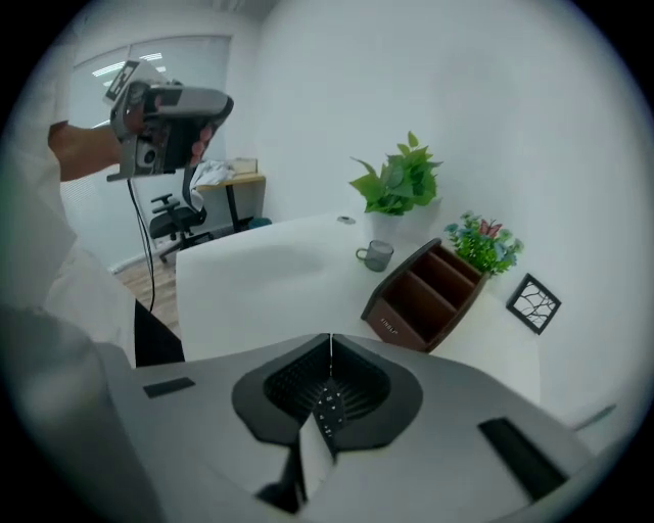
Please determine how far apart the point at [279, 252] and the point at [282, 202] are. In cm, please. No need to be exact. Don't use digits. Ninety-three centimetres
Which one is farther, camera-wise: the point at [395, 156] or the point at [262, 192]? The point at [262, 192]
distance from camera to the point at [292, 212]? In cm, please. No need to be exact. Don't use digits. One hundred seven centimetres
